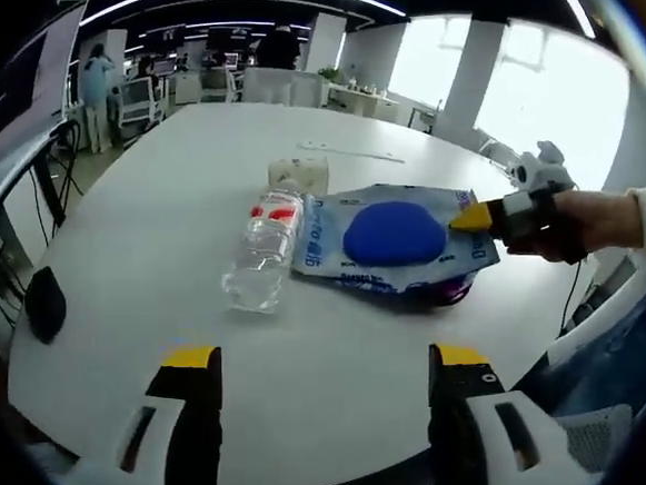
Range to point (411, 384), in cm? About 16.9 cm from the camera.
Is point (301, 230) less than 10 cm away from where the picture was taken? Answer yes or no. no
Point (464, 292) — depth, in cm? I'd estimate 22.8 cm.
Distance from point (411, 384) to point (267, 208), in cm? The distance is about 21.2 cm.
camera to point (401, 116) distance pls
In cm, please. Its depth is about 320.1 cm.
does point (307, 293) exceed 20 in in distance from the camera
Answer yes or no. no
